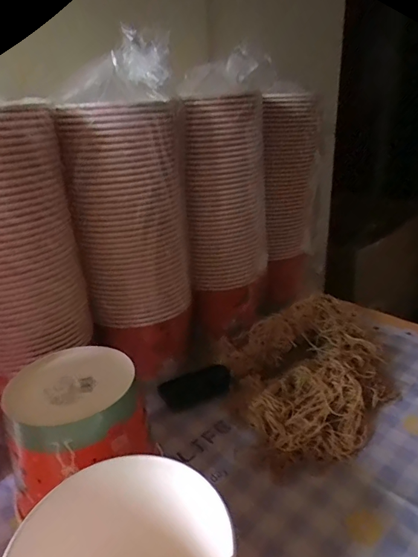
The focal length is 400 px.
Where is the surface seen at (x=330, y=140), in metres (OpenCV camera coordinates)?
(0.332, -0.379, 1.110)

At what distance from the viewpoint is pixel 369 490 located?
46.7 cm

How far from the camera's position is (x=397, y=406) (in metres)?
0.595

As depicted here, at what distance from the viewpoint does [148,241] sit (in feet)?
1.784

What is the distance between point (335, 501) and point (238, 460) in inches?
4.85

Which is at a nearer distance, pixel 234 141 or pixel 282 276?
pixel 234 141

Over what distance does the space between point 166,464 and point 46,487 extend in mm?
137

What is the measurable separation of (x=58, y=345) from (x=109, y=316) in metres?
0.092

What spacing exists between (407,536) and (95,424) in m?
0.342

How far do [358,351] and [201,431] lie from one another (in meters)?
0.279

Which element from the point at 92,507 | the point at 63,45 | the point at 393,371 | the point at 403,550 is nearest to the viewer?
the point at 92,507

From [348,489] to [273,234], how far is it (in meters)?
0.473

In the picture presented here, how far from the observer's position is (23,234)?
441mm

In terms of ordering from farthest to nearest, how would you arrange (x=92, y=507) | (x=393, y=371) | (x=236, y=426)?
1. (x=393, y=371)
2. (x=236, y=426)
3. (x=92, y=507)

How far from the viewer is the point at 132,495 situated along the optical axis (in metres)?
0.361

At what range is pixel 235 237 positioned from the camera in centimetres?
66.8

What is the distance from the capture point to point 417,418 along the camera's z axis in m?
0.581

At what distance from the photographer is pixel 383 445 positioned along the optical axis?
20.82 inches

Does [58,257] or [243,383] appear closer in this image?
[58,257]

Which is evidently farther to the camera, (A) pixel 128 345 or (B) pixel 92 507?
(A) pixel 128 345

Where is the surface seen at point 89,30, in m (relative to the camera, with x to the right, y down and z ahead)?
(-0.332, -0.686, 1.120)

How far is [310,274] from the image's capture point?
0.881 meters

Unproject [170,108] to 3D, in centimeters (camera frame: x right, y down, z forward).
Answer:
(-4.9, -21.6, 51.5)
